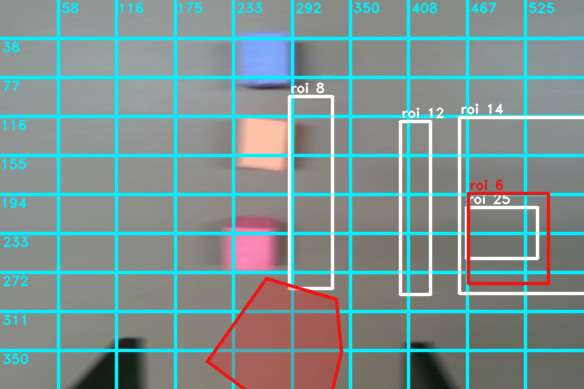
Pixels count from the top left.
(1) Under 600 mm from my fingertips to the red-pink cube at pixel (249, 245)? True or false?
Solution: True
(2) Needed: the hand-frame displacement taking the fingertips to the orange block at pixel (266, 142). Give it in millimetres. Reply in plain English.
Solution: Should be 35 mm left, 96 mm up and 394 mm forward.
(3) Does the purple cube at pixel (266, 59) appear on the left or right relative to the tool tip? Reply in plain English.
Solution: Left for the purple cube at pixel (266, 59).
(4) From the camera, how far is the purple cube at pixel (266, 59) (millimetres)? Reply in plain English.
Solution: The purple cube at pixel (266, 59) sits about 534 mm away.
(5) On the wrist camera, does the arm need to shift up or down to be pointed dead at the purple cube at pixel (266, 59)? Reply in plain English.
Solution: Up, toward the purple cube at pixel (266, 59).
